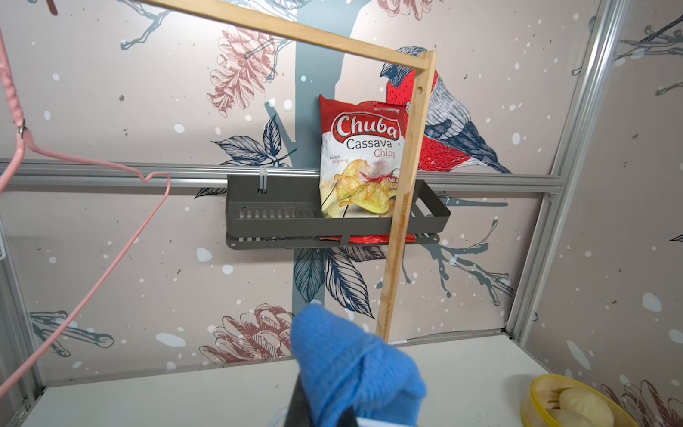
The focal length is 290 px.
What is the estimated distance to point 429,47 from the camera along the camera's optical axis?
62.1 centimetres

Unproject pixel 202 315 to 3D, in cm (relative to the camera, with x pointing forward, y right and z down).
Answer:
(63.3, -32.0, 21.9)

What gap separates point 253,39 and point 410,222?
1.379 ft

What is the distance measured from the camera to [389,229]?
0.513 metres

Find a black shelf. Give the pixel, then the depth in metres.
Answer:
(272, 220), 0.439 metres

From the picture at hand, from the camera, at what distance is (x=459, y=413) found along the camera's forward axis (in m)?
0.614

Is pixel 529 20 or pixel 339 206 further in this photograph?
pixel 529 20

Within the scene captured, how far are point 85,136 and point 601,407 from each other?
41.18 inches

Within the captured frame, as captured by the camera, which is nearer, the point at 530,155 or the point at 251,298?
the point at 251,298

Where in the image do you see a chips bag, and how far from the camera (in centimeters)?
(361, 153), 54.5 centimeters

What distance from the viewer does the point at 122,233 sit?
532 millimetres

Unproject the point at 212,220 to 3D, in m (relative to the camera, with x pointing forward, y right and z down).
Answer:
(0.589, -0.276, 0.014)

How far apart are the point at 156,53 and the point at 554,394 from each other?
38.60 inches

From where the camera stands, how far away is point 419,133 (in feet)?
1.441

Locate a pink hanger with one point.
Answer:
(9, 84)

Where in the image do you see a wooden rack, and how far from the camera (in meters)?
(405,198), 0.474 meters

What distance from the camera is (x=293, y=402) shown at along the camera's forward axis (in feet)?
0.251

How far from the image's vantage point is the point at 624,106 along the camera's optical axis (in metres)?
0.680

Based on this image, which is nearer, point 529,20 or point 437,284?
point 529,20

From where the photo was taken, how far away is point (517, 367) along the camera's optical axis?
2.489 feet

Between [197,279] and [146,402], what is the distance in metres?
0.234
